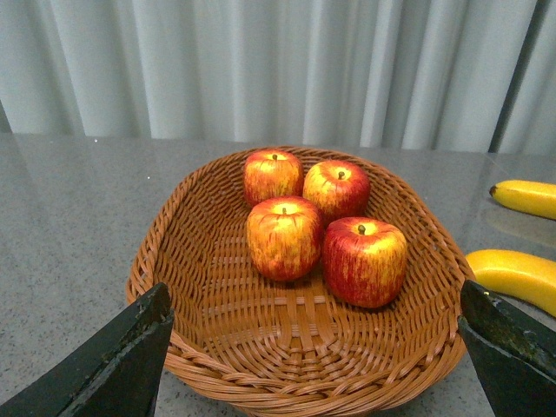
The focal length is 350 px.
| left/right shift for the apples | 0.4 centimetres to the left. |
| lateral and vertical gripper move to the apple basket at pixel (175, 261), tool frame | 8.9 centimetres to the left; 10.0 centimetres down. |
